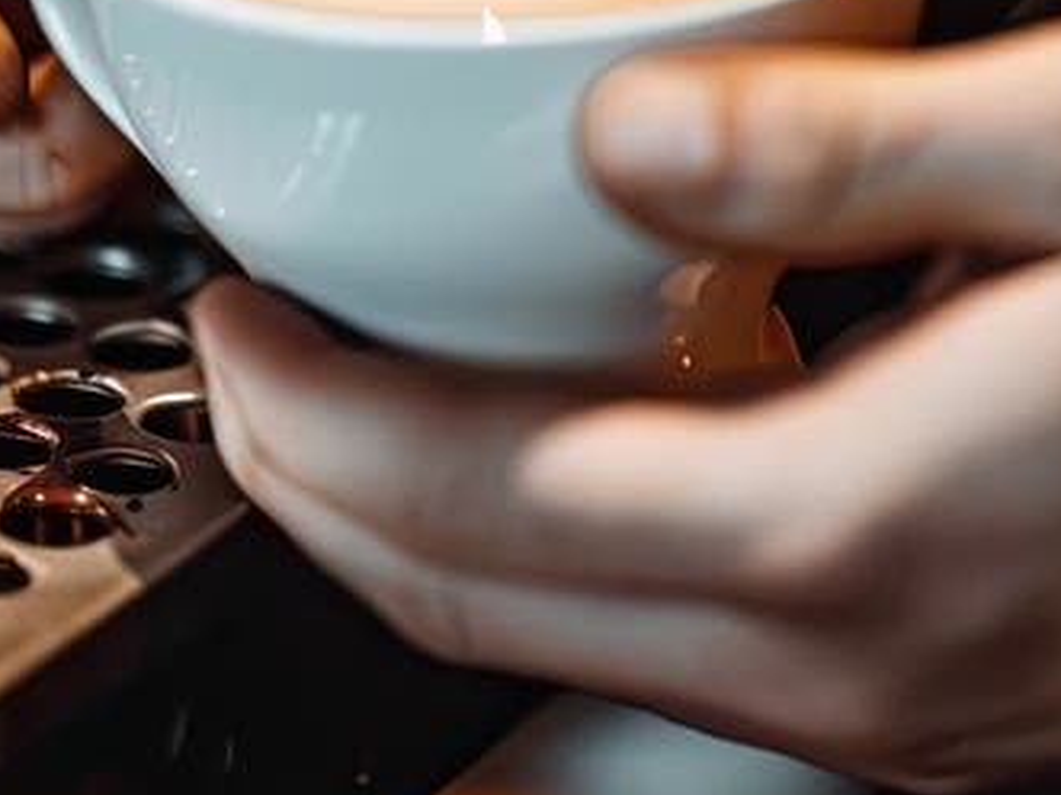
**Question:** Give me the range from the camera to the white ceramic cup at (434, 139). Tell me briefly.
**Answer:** Estimated at 666mm.

